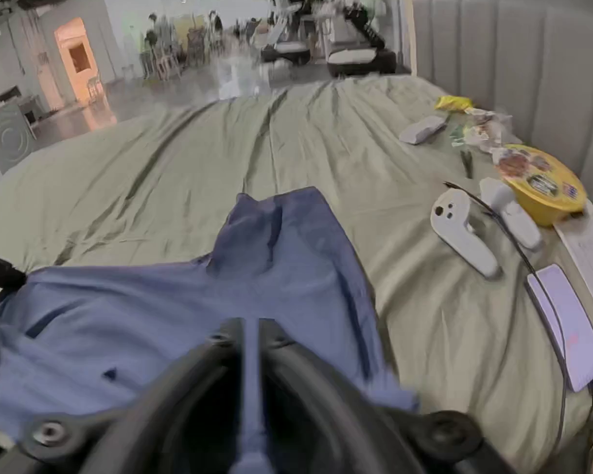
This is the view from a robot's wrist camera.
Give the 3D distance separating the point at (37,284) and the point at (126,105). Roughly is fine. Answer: 4602 mm
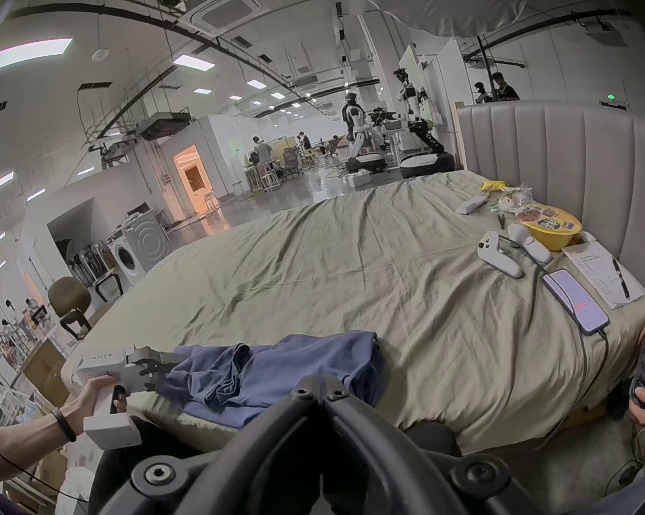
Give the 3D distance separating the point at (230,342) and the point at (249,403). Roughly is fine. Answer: 191 mm
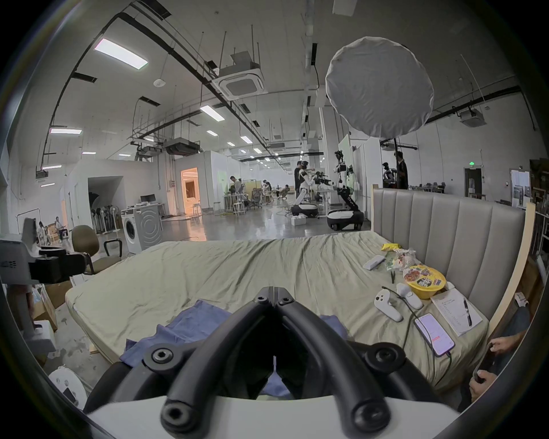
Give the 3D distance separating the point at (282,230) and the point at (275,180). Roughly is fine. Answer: 4417 mm
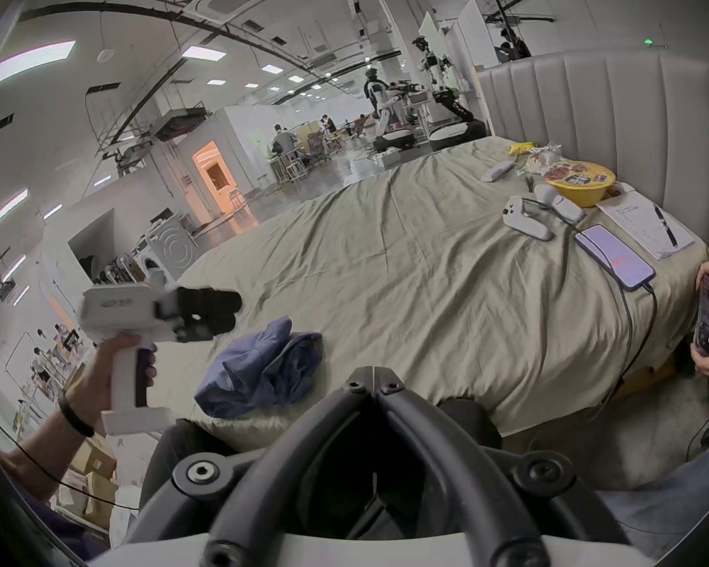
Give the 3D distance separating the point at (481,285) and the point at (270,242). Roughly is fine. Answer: 832 mm
